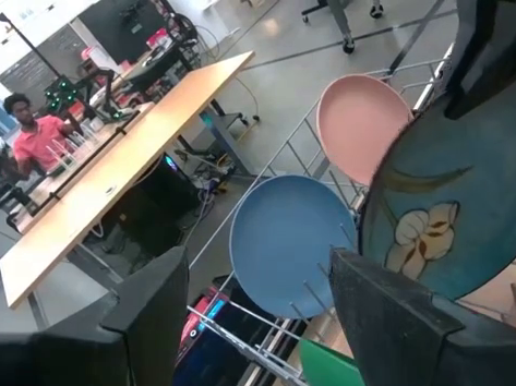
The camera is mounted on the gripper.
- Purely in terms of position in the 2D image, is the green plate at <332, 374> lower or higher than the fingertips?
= lower
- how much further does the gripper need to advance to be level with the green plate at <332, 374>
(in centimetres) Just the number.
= 6.9
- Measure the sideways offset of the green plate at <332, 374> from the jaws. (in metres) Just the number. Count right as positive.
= 0.053
